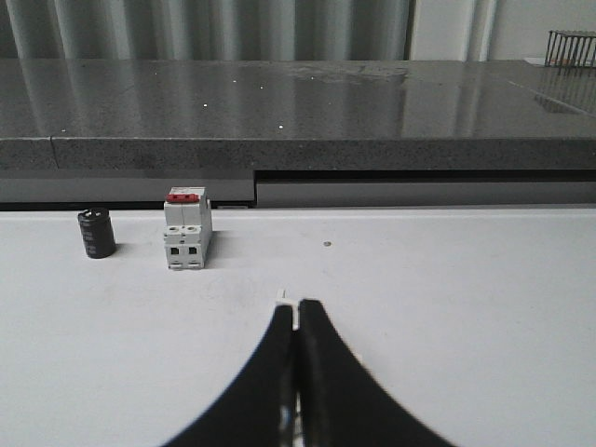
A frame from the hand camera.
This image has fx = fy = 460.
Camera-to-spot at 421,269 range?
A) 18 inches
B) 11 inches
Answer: A
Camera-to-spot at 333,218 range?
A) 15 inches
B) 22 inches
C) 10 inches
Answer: B
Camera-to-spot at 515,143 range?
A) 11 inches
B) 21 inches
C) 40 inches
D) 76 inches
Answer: B
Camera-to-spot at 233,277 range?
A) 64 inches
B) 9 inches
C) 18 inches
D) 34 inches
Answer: C
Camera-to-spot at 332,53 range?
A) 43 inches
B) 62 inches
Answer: A
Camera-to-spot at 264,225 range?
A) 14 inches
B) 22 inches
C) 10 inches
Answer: B
